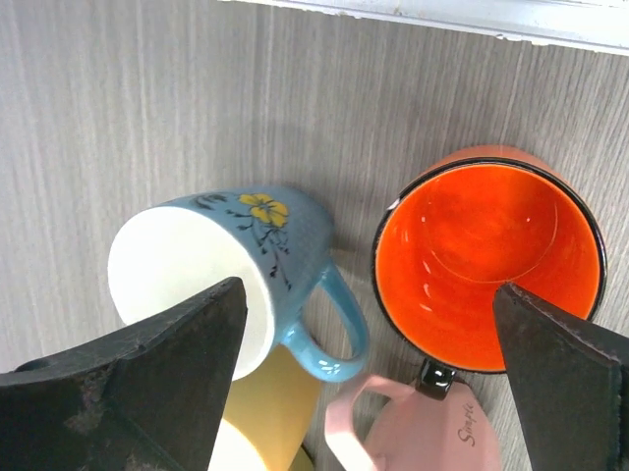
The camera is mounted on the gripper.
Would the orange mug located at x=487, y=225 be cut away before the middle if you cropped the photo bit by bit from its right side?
yes

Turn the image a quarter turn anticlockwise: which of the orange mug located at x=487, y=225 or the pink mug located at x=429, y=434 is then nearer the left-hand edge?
the orange mug

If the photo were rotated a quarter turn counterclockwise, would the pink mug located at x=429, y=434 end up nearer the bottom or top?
top

